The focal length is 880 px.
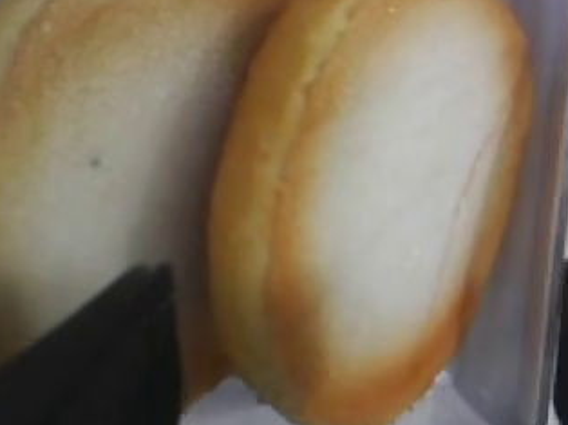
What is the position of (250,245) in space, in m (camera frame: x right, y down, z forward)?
(-0.005, 0.005, 0.142)

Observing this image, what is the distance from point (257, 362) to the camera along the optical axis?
153 mm

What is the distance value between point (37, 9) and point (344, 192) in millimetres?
57

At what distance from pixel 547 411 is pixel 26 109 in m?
0.16

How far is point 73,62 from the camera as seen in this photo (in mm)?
143

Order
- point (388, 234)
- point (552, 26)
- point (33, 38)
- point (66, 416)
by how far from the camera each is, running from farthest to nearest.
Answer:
1. point (552, 26)
2. point (388, 234)
3. point (33, 38)
4. point (66, 416)

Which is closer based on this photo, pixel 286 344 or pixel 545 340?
pixel 286 344

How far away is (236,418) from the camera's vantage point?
8.67 inches

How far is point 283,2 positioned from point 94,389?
3.75 inches

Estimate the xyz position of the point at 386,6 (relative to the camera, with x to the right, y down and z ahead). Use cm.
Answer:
(1.8, -3.6, 15.0)

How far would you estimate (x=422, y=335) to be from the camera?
0.610 ft

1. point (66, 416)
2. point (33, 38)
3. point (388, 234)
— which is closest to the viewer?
point (66, 416)

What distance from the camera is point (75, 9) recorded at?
14.1 centimetres

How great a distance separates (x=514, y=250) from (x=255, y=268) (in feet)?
0.29

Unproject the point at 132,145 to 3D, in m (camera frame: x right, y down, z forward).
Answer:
(-0.026, -0.011, 0.153)

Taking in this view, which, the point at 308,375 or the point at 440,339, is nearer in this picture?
the point at 308,375

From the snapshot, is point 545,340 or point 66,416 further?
point 545,340

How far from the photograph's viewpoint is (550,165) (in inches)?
7.74

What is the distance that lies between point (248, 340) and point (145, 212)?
0.095 feet

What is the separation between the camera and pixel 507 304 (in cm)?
21.6

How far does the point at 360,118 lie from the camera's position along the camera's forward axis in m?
0.15

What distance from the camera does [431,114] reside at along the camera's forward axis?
0.17 meters

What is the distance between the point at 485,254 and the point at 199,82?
8.4 cm
